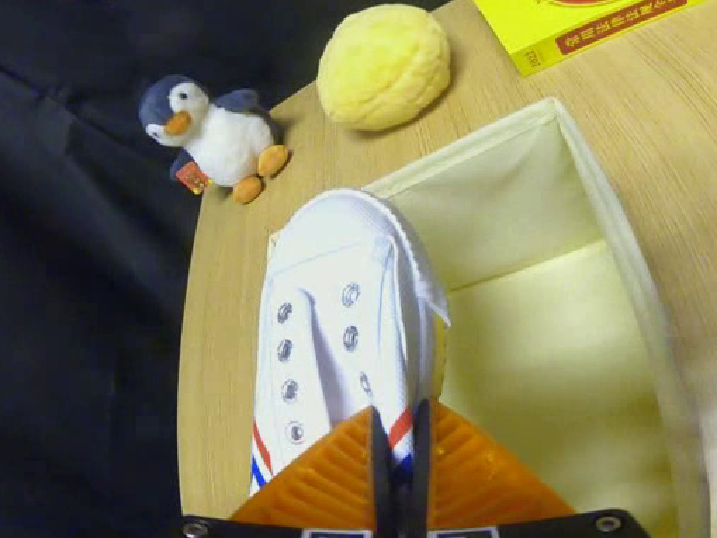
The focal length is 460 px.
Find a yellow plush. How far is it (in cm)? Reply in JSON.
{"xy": [387, 56], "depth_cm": 44.7}
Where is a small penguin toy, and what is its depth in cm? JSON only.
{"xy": [224, 134], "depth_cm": 59.8}
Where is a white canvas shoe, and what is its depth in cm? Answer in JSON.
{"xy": [343, 333], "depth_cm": 15.3}
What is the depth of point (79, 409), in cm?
71.2
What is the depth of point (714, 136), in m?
0.306
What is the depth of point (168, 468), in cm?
80.1
